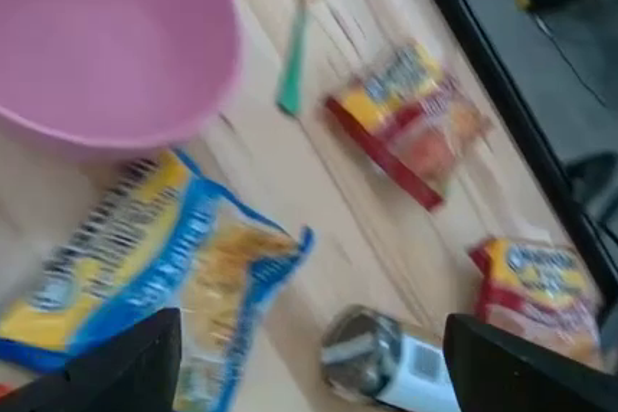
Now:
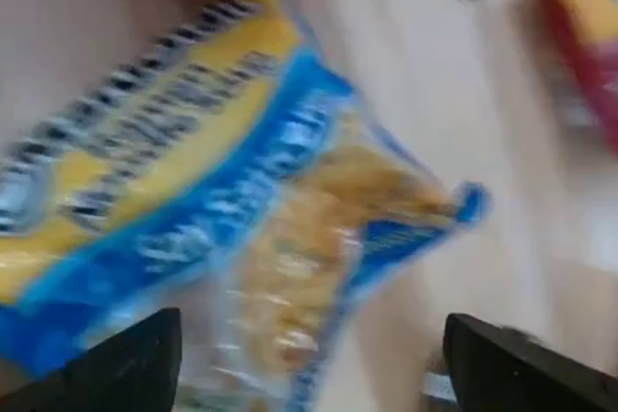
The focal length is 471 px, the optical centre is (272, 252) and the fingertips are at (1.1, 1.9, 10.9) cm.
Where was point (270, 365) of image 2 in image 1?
[210, 347]
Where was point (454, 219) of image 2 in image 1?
[298, 250]
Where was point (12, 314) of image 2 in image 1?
[61, 355]
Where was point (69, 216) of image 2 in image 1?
[87, 293]
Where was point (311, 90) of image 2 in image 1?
[199, 200]
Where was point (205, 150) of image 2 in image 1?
[151, 244]
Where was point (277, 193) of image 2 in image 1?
[193, 257]
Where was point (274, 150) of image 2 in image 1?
[186, 236]
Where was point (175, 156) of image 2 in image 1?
[135, 250]
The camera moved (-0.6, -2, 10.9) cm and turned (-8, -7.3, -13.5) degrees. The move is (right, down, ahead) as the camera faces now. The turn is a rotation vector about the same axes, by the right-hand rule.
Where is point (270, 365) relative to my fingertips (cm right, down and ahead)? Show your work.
Match in image 1: (210, 347)
Lens distortion: small
Corrected for the turn = (210, 347) rotated by (8, 7.3, 13.5) degrees = (258, 270)
Shift in y = 270 - 365 = -95 px
Pixels from centre = 270 - 252 = 18 px
Depth = (focal length · move down - pixels from centre · move ahead) / shift = (471 · (-2) - 18 · 10.9) / (-95) = (-942 - 196.2) / (-95) = -1138.2 / (-95) = 12.0 cm
Right of the camera = (x - centre x) · depth / focal length = (270 - 272) · 12.0 / 471 = -0.1 cm
Down from the camera = (y - centre y) · depth / focal length = (365 - 252) · 12.0 / 471 = 2.9 cm
From the fingertips = (right, down, depth) - fingertips = (-0.1, 2.9, 12.0) - (1.1, 1.9, 10.9) = (-1.2, 1.0, 1.1) cm
Would closing now pinch that exact spot? maybe
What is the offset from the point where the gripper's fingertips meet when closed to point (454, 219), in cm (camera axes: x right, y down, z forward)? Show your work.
Match in image 1: (298, 250)
Lens distortion: small
Corrected for the turn = (298, 250) rotated by (8, 7.3, 13.5) degrees = (367, 197)
Shift in x = 367 - 454 = -87 px
Pixels from centre = 367 - 272 = 95 px
Depth = (focal length · move right - pixels from centre · move ahead) / shift = (471 · (-0.6) - 95 · 10.9) / (-87) = (-282.6 - 1035.5) / (-87) = -1318.1 / (-87) = 15.2 cm
Right of the camera = (x - centre x) · depth / focal length = (454 - 272) · 15.2 / 471 = 5.9 cm
Down from the camera = (y - centre y) · depth / focal length = (219 - 252) · 15.2 / 471 = -1.1 cm
From the fingertips = (right, down, depth) - fingertips = (5.9, -1.1, 15.2) - (1.1, 1.9, 10.9) = (4.8, -3.0, 4.3) cm
Would closing now pinch that exact spot? no
